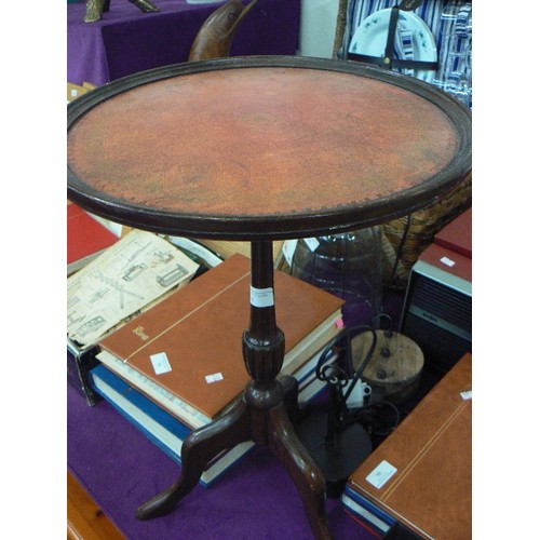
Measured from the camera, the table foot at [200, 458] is 3.6 ft away.
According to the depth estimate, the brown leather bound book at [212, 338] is 3.9 ft from the camera.
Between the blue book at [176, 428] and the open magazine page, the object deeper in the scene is the open magazine page.
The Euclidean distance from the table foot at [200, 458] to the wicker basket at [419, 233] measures 1.7 ft.
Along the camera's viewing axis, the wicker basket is 4.6 ft out.
